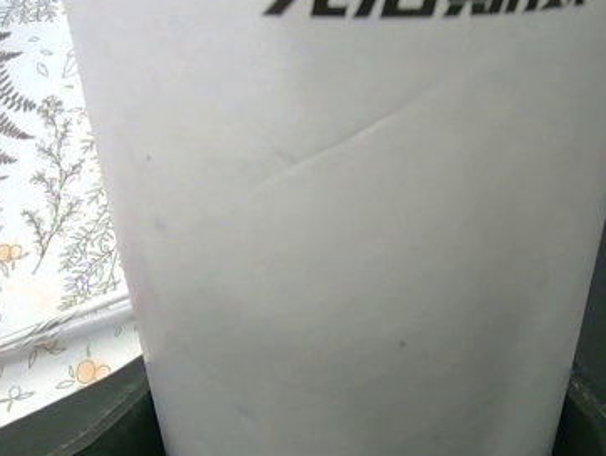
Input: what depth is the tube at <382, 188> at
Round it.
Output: 6cm
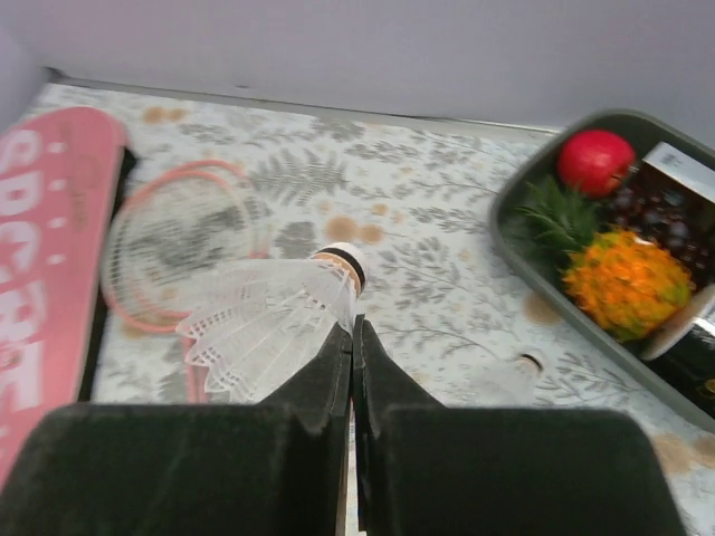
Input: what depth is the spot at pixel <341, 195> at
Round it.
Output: 60cm
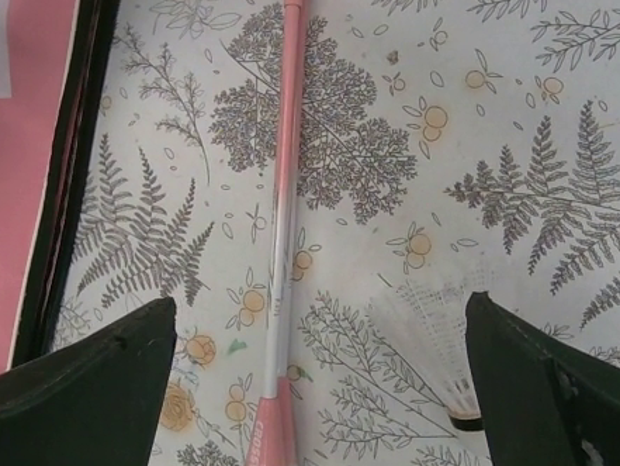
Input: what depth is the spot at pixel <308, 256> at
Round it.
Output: 28cm
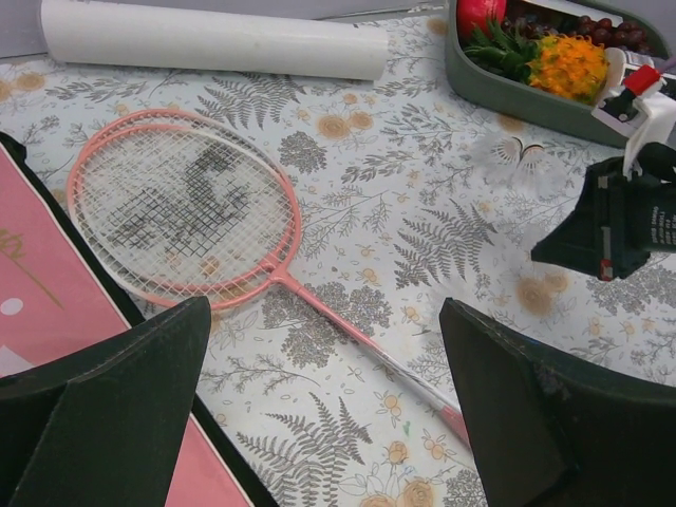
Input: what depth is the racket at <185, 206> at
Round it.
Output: 44cm
